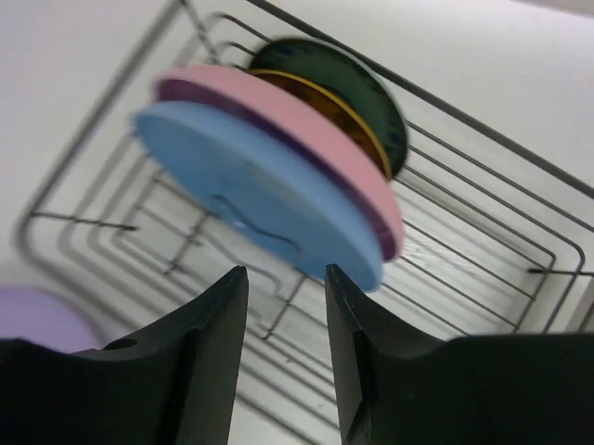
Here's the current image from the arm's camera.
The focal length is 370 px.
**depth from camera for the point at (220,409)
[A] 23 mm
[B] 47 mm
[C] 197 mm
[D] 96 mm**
D

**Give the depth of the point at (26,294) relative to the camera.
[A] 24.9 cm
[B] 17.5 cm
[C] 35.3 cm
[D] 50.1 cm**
C

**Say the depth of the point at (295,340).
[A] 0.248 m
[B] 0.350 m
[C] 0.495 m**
B

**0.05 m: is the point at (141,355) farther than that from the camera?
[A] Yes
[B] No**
A

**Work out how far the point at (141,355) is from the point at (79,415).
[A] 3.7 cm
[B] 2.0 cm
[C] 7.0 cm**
B

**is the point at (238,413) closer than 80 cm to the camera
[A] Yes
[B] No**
A

